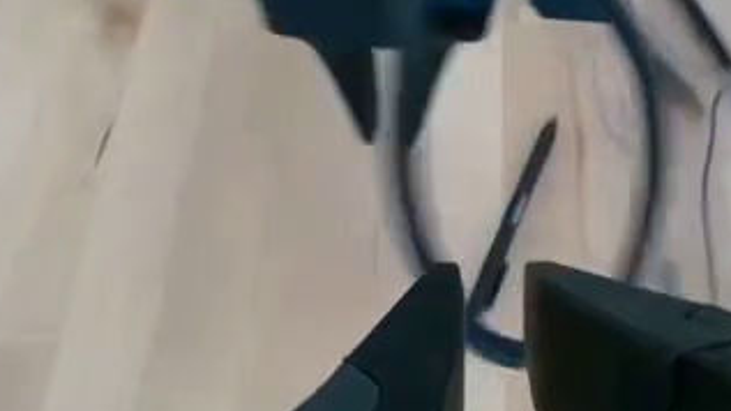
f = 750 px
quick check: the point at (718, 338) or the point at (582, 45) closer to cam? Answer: The point at (718, 338).
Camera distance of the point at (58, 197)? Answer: 0.441 m.
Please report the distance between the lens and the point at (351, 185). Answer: 0.450 m.
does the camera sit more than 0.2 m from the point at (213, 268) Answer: Yes.
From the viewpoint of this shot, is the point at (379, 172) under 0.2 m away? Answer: No.
